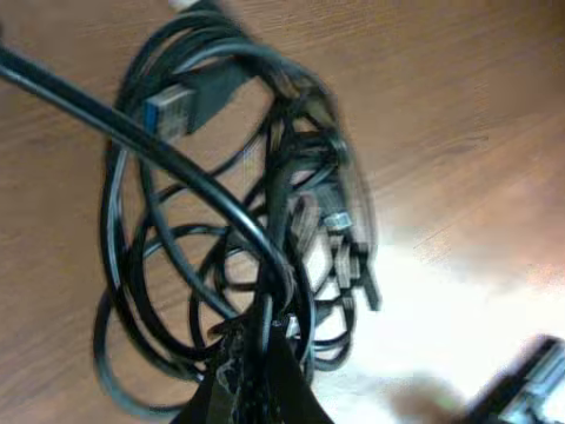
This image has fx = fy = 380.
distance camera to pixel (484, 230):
517 mm
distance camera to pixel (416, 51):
464 mm
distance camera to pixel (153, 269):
309 mm
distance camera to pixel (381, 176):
432 mm
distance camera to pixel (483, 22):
527 mm
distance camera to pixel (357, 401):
407 mm
